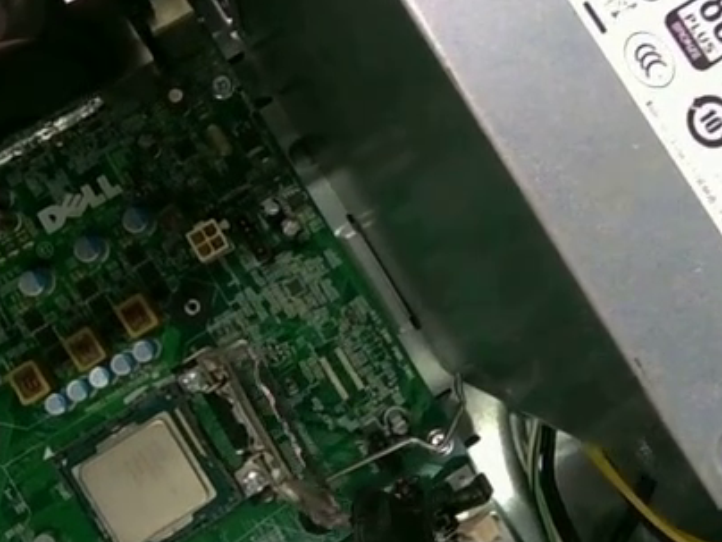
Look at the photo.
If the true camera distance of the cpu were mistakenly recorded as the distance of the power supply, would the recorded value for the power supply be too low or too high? Too high
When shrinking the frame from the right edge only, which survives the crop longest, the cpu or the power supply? The cpu
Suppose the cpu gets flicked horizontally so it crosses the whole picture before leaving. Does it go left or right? Right
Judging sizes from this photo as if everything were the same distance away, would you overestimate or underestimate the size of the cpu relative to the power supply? Underestimate
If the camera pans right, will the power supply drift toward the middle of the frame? Yes
